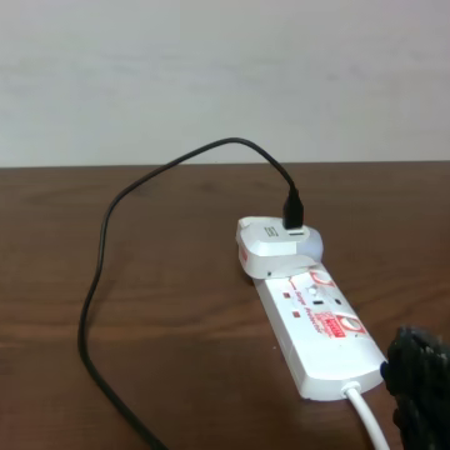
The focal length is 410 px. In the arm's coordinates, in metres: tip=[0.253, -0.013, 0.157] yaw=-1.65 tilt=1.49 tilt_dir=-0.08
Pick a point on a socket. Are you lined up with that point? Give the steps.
Socket: at (318, 318)
Spot straight below the gripper: below the picture
Offset right in the picture ≈ 0.108 m
Offset up in the picture ≈ 0.171 m
Picture right, in the arm's axes = (cos(yaw), sin(yaw)) = (cos(-1.65), sin(-1.65)) = (-0.079, -0.997)
Picture up, in the arm's axes = (-sin(yaw), cos(yaw)) = (0.997, -0.079)
Move = offset right × picture right + offset up × picture up = 0.108 × (-0.079, -0.997) + 0.171 × (0.997, -0.079) = (0.162, -0.121) m
New position = tip + move = (0.253, -0.013) + (0.162, -0.121) = (0.415, -0.134) m
Length of the move = √(0.162² + (-0.121)²) = 0.202 m
Lined up (within 0.02 m)? 0.202 ≥ 0.02, so no
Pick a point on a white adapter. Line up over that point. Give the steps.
White adapter: at (276, 244)
Spot straight below the gripper: below the picture
Offset right in the picture ≈ 0.084 m
Offset up in the picture ≈ 0.225 m
Picture right, in the arm's axes = (cos(yaw), sin(yaw)) = (cos(-1.65), sin(-1.65)) = (-0.079, -0.997)
Picture up, in the arm's axes = (-sin(yaw), cos(yaw)) = (0.997, -0.079)
Move = offset right × picture right + offset up × picture up = 0.084 × (-0.079, -0.997) + 0.225 × (0.997, -0.079) = (0.218, -0.102) m
New position = tip + move = (0.253, -0.013) + (0.218, -0.102) = (0.471, -0.115) m
Length of the move = √(0.218² + (-0.102)²) = 0.241 m
Already lined up (within 0.02 m)? 0.241 ≥ 0.02, so no
